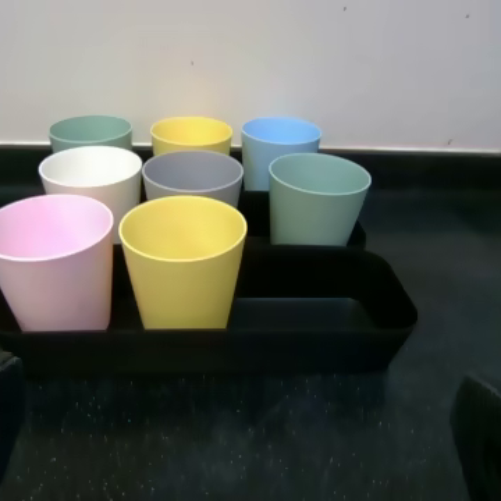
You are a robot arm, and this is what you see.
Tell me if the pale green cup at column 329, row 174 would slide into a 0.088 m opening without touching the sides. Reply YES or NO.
YES.
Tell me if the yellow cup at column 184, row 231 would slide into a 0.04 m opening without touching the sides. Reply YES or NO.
NO.
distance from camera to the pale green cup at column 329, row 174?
The camera is 0.362 m from the pale green cup at column 329, row 174.
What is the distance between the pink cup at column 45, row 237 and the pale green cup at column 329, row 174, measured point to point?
Looks like 0.220 m.
